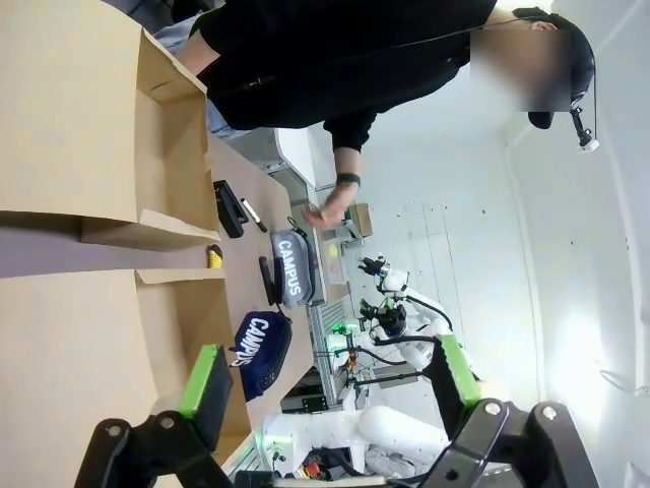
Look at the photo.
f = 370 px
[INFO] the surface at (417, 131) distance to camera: 3.10m
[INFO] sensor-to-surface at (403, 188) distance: 3.30m
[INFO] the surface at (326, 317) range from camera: 2.18m
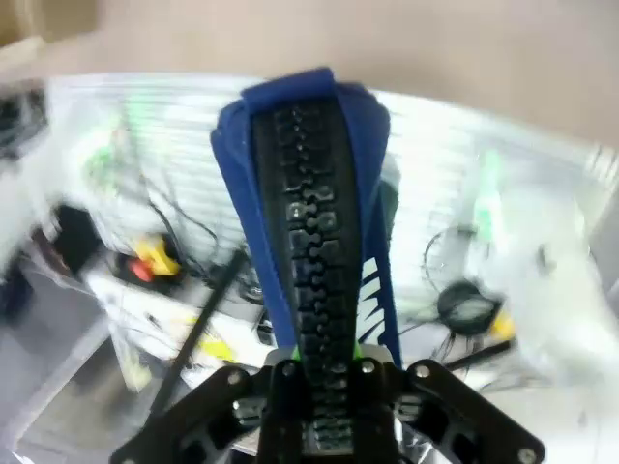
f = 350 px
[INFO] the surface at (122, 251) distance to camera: 0.85m
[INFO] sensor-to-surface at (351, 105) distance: 0.10m
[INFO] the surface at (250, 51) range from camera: 0.28m
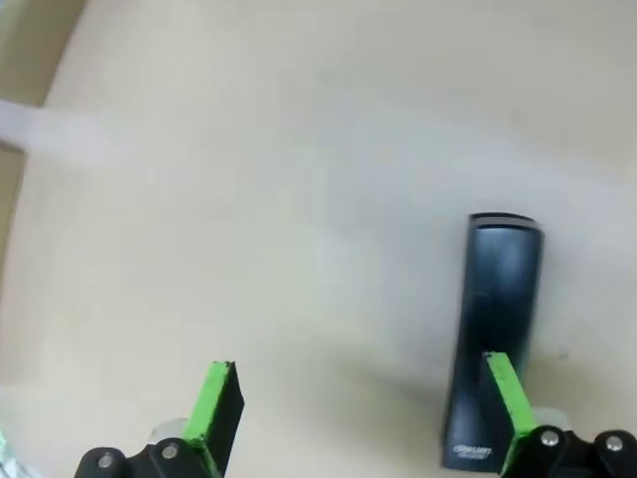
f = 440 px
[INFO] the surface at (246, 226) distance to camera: 0.25m
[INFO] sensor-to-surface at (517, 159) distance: 0.20m
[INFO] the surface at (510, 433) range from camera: 0.10m
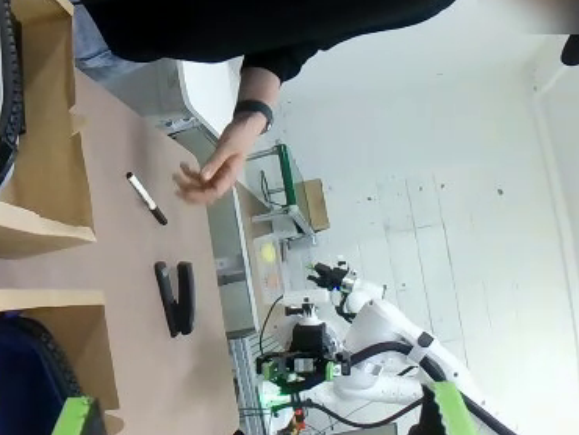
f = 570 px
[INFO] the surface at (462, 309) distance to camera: 3.18m
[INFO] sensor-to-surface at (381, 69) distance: 3.18m
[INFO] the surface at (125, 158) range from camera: 0.81m
